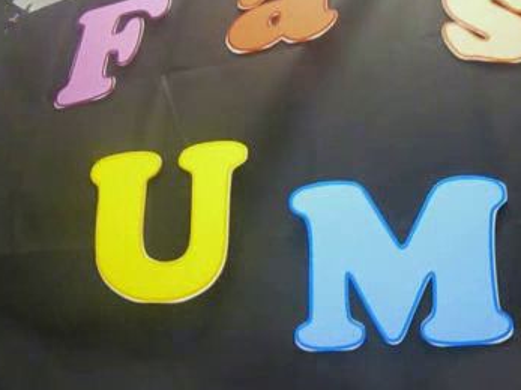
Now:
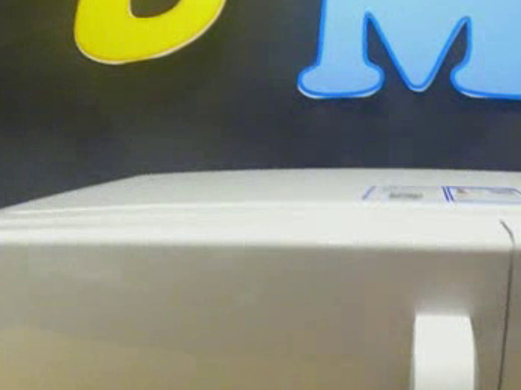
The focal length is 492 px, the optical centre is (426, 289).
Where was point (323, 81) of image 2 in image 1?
[316, 337]
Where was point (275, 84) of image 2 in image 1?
[277, 331]
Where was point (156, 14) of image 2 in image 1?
[168, 258]
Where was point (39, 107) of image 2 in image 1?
[74, 324]
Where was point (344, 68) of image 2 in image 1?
[332, 325]
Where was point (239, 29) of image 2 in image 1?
[241, 270]
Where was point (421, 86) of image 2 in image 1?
[396, 339]
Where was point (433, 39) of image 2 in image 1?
[404, 296]
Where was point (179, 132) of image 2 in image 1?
[201, 368]
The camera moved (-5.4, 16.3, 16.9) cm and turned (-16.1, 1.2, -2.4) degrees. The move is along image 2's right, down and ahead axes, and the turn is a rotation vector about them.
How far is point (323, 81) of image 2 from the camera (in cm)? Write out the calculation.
Match in image 1: (316, 337)
Lens distortion: too large to triangulate
Depth by eye ≈ 56.5 cm
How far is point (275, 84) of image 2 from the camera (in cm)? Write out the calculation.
Match in image 1: (277, 331)
Lens distortion: too large to triangulate
Depth by eye ≈ 56.2 cm
